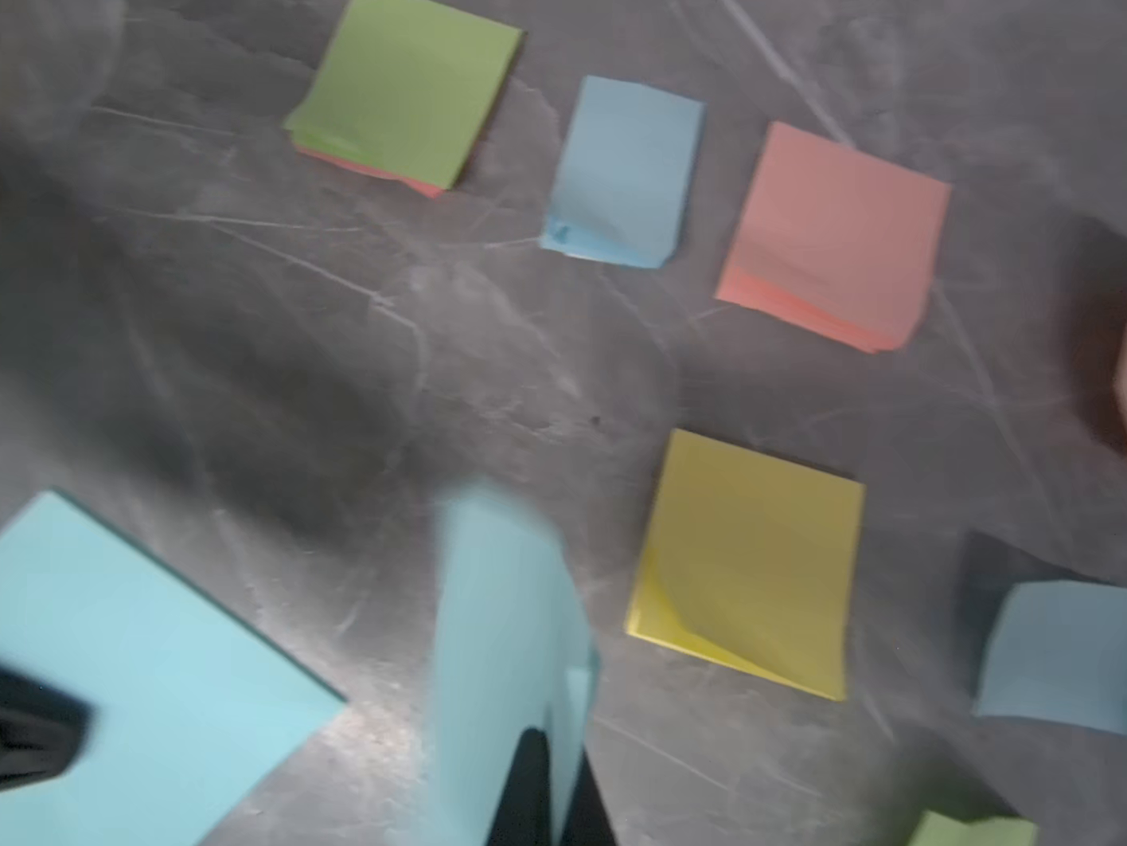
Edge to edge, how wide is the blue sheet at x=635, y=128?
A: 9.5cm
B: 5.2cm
B

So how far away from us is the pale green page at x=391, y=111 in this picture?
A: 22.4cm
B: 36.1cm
A

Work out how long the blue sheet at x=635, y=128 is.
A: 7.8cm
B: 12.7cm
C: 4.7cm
A

